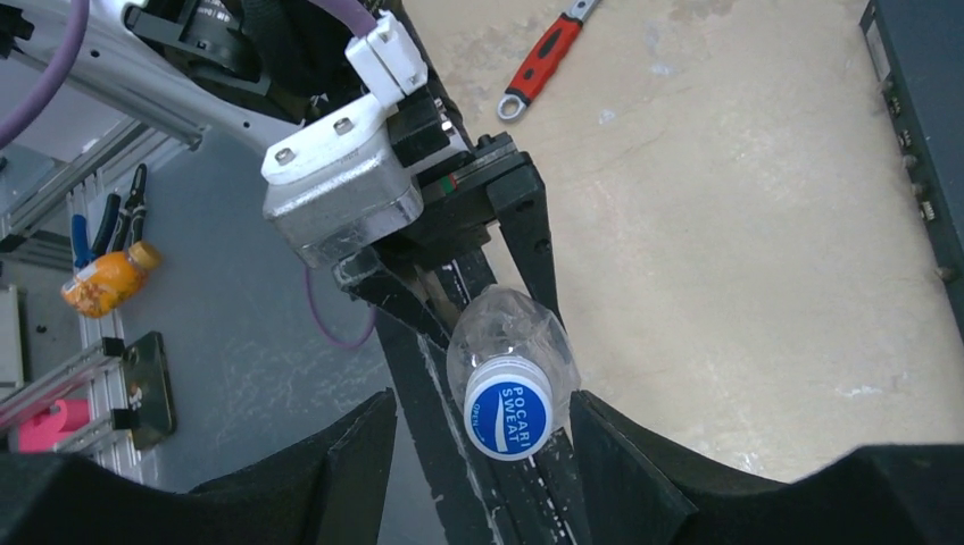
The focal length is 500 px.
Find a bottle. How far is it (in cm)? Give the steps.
Position in the image: (108, 281)
Edges: (99, 258), (127, 297)
Apparent span = √((127 − 99)² + (297 − 258)²) = 48 px
True span ≈ 6.5 cm
Distance from the camera = focal length × true span ÷ apparent span = 500 × 6.5 ÷ 48 = 67.7 cm
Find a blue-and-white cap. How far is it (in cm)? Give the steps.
Position in the image: (507, 409)
Edges: (508, 355), (508, 460)
Apparent span = 460 − 355 = 105 px
True span ≈ 3.4 cm
Distance from the camera = focal length × true span ÷ apparent span = 500 × 3.4 ÷ 105 = 16.2 cm
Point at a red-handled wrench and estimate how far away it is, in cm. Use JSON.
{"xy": [550, 50], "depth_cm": 53.7}
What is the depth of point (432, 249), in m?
0.246
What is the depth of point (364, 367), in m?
0.554
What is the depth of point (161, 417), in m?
0.646
